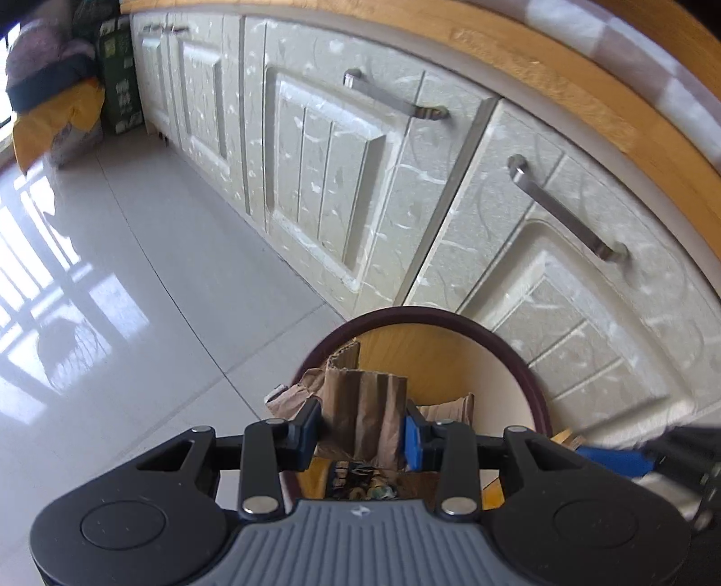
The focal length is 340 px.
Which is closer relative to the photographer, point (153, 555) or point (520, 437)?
point (153, 555)

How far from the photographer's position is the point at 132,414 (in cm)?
44.7

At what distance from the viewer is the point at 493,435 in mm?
352

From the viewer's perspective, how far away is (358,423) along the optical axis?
0.124 metres

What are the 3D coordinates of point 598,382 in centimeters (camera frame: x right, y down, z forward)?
(21.5, 4.9, 24.5)

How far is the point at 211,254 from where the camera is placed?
624mm

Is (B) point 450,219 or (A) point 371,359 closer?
(B) point 450,219

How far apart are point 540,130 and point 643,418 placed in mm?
263

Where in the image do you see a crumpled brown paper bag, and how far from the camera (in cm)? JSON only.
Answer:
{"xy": [365, 405], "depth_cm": 12.5}

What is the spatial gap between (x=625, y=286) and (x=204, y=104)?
2.219 ft

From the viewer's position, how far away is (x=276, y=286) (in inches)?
24.07

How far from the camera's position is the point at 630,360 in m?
0.208

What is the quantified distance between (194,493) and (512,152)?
256mm

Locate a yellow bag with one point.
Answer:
(59, 121)

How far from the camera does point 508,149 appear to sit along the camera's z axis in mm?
199

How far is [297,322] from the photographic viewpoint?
0.582 metres

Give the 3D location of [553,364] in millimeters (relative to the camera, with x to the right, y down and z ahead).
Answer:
(182, 34, 279)

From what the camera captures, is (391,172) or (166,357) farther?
(166,357)

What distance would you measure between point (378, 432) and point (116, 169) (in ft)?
3.572
